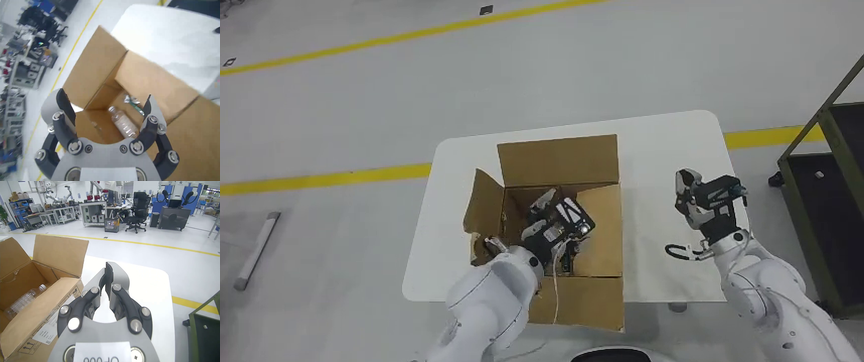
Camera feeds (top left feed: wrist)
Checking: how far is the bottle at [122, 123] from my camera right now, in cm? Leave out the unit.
36.8
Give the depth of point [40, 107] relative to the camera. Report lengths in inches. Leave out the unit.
100.6
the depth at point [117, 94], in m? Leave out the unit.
0.450
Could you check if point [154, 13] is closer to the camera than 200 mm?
No.
